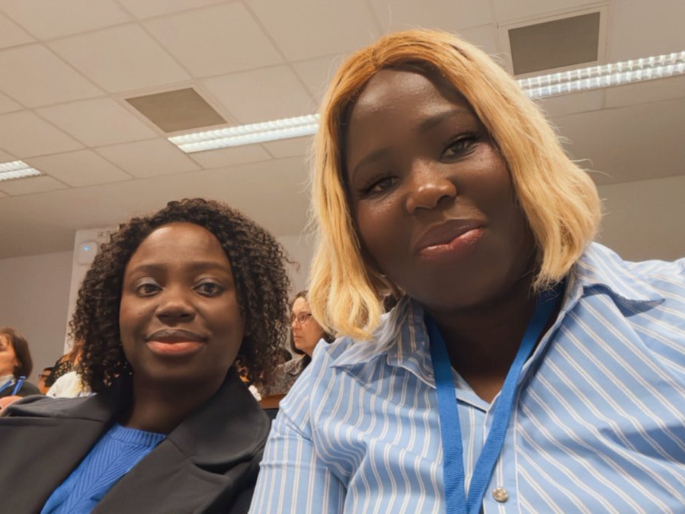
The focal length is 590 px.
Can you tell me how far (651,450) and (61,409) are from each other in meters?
1.22

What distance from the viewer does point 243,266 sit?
4.56 feet

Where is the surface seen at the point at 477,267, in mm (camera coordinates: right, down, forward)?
(172, 13, 752)

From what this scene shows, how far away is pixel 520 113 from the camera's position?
82cm

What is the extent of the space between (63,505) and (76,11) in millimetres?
3020

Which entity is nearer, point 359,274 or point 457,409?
point 457,409

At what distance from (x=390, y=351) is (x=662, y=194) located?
605 cm

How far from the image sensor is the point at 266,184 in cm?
587

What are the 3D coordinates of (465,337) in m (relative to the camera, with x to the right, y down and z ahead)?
(0.18, 0.12, 0.86)

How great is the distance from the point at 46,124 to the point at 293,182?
217 centimetres

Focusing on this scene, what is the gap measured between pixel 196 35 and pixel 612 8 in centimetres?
242

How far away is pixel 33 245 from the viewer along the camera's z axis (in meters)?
8.11

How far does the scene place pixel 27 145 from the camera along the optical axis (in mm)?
4968

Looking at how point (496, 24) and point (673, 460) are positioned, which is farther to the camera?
point (496, 24)

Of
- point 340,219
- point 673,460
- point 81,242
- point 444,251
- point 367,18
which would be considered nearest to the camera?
point 673,460

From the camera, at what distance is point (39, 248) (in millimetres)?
8265

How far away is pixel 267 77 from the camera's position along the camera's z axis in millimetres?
4010

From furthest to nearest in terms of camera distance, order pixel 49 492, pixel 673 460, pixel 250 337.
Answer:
pixel 250 337 > pixel 49 492 > pixel 673 460

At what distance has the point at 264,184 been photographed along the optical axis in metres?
5.86

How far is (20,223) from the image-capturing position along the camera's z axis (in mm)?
7112

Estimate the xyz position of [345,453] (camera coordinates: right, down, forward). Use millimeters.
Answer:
(5, 263, 796)

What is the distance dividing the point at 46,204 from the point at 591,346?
6.71 m

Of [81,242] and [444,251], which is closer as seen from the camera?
[444,251]
